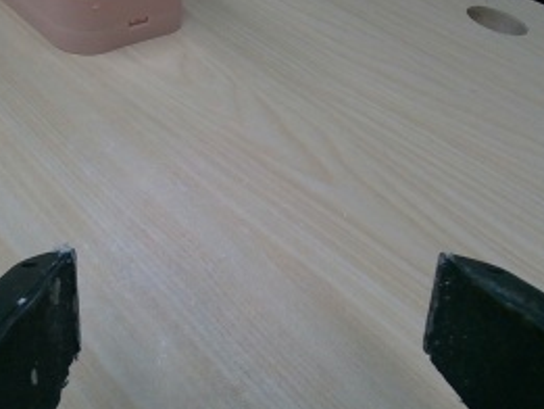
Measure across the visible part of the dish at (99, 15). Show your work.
True size ≈ 8.7 cm
Edges: (28, 21), (180, 21)
Size in the image = 180 − 28 = 152 px
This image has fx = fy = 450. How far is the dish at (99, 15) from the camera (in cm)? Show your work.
Distance from the camera = focal length × true size ÷ size in the image = 450 × 8.7 ÷ 152 = 25.8 cm
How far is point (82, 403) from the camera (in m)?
0.13
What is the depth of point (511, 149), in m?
0.25
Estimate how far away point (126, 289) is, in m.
0.16
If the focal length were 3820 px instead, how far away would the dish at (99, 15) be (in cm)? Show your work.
Distance from the camera = focal length × true size ÷ size in the image = 3820 × 8.7 ÷ 152 = 218.6 cm
